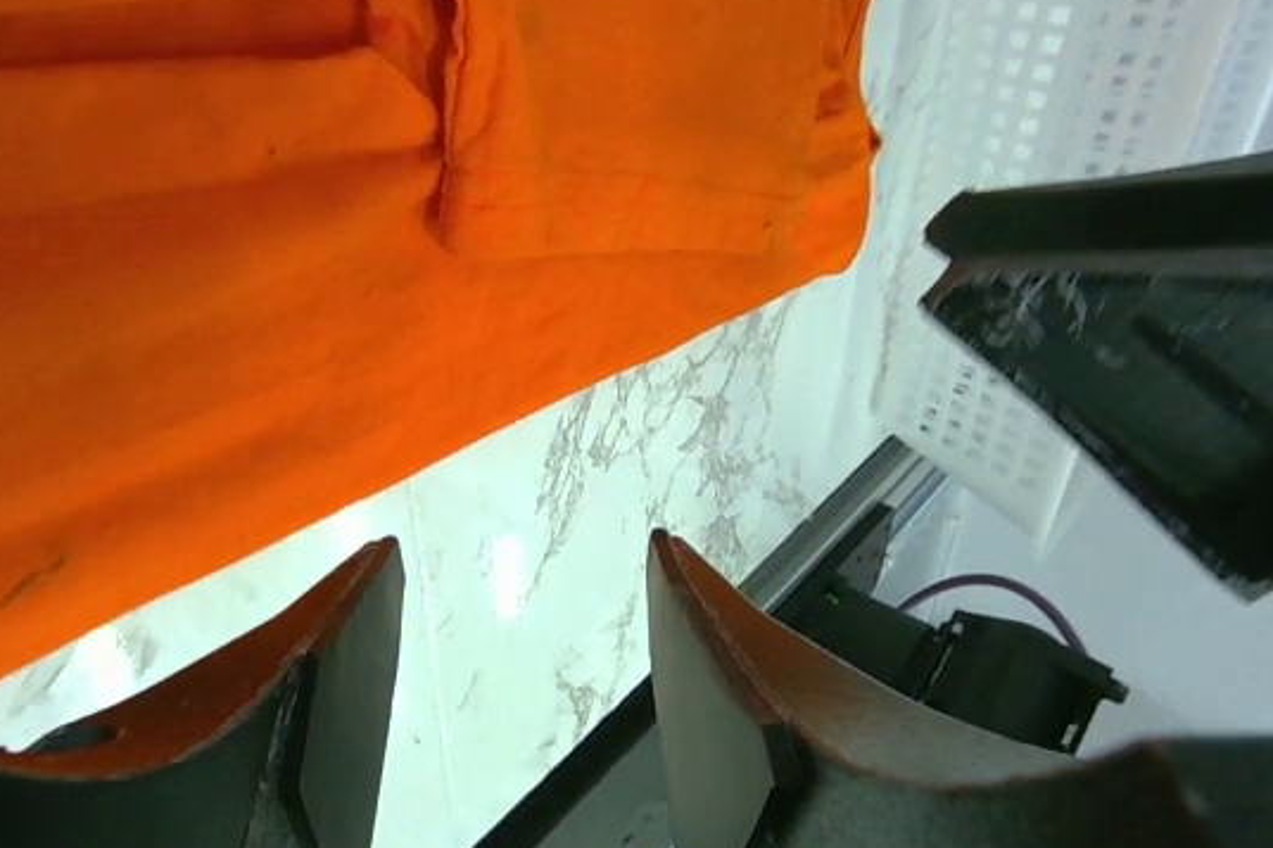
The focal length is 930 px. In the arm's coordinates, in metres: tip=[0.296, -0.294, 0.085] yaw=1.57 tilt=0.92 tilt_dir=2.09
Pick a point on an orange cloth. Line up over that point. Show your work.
Orange cloth: at (191, 203)
Going straight down, the gripper lands at: (264, 432)
Error right in the picture ≈ -0.010 m
Error up in the picture ≈ 0.049 m
Picture right, in the arm's axes = (cos(yaw), sin(yaw)) = (cos(1.57), sin(1.57)) = (0.001, 1.000)
Picture up, in the arm's axes = (-sin(yaw), cos(yaw)) = (-1.000, 0.001)
Move = error right × picture right + error up × picture up = -0.010 × (0.001, 1.000) + 0.049 × (-1.000, 0.001) = (-0.049, -0.010) m
Goal = tip + move = (0.296, -0.294) + (-0.049, -0.010) = (0.247, -0.304) m
Distance to move = √((-0.049)² + (-0.010)²) = 0.050 m
Lined up to begin with (within 0.02 m)? 0.050 ≥ 0.02, so no
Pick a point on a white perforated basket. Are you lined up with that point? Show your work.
White perforated basket: at (1098, 22)
Going straight down, the gripper lands at: (264, 432)
Error right in the picture ≈ 0.333 m
Error up in the picture ≈ 0.067 m
Picture right, in the arm's axes = (cos(yaw), sin(yaw)) = (cos(1.57), sin(1.57)) = (0.001, 1.000)
Picture up, in the arm's axes = (-sin(yaw), cos(yaw)) = (-1.000, 0.001)
Move = error right × picture right + error up × picture up = 0.333 × (0.001, 1.000) + 0.067 × (-1.000, 0.001) = (-0.067, 0.333) m
Goal = tip + move = (0.296, -0.294) + (-0.067, 0.333) = (0.229, 0.039) m
Distance to move = √((-0.067)² + 0.333²) = 0.340 m
Lined up (within 0.02 m)? 0.340 ≥ 0.02, so no
